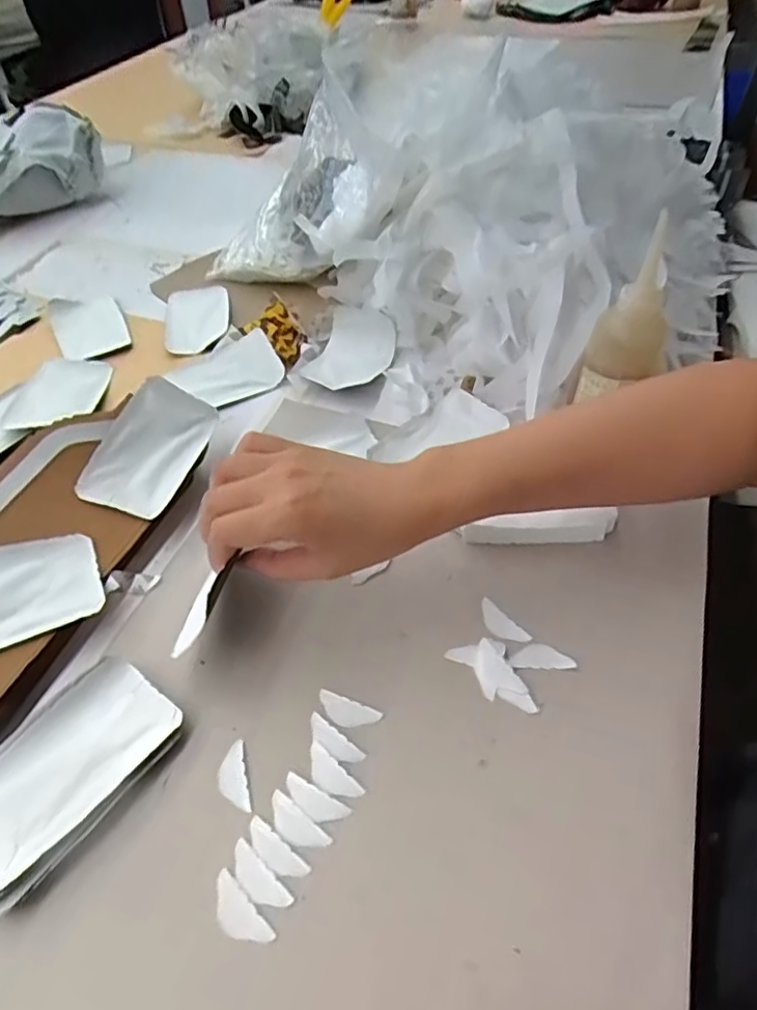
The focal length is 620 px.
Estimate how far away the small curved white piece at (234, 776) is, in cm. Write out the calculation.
Opposite edges: (238, 739), (247, 814)
Physical span ≈ 4.3 cm
Span in pixels = sqrt((247 - 238)^2 + (814 - 739)^2) = 76 px
Distance = focal length * physical span / span in pixels = 620 * 4.3 / 76 = 35.1 cm
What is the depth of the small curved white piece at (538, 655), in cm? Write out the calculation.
Opposite edges: (508, 659), (576, 662)
Physical span ≈ 4.3 cm
Span in pixels = sqrt((576 - 508)^2 + (662 - 659)^2) = 68 px
Distance = focal length * physical span / span in pixels = 620 * 4.3 / 68 = 39.2 cm
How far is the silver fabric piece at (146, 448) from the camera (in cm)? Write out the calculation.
Opposite edges: (185, 391), (108, 507)
Physical span ≈ 11.0 cm
Span in pixels = sqrt((185 - 108)^2 + (507 - 391)^2) = 139 px
Distance = focal length * physical span / span in pixels = 620 * 11.0 / 139 = 49.1 cm
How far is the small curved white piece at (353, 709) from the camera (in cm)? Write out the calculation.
Opposite edges: (319, 694), (381, 719)
Physical span ≈ 4.1 cm
Span in pixels = sqrt((381 - 319)^2 + (719 - 694)^2) = 67 px
Distance = focal length * physical span / span in pixels = 620 * 4.1 / 67 = 37.9 cm
